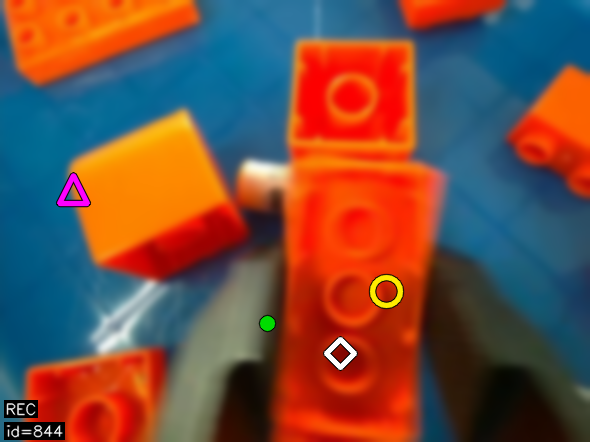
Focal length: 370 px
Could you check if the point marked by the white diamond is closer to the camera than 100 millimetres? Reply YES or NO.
YES
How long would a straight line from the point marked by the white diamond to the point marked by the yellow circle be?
~16 millimetres
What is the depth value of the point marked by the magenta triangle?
That's 88 millimetres.
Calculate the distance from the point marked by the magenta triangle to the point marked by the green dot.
Around 59 millimetres.
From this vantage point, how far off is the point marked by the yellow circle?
About 77 millimetres.
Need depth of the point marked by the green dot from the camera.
About 68 millimetres.
